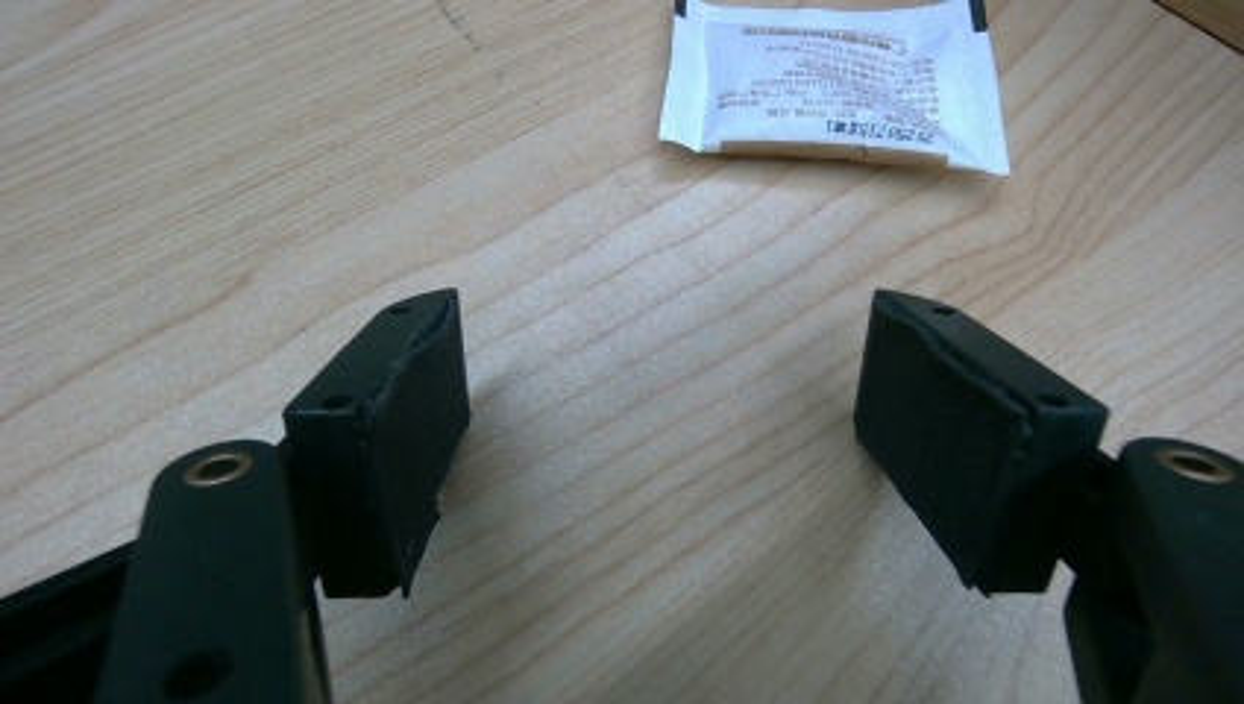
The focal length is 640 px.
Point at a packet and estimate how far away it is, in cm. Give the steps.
Position in the image: (825, 83)
Edges: (674, 63), (996, 88)
Size in the image = sqrt((996 - 674)^2 + (88 - 63)^2) = 323 px
True size: about 6.6 cm
Distance from the camera = focal length * true size / size in the image = 640 * 6.6 / 323 = 13.1 cm
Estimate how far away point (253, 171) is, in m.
0.124
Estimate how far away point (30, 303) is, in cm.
11.0
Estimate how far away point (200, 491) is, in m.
0.061
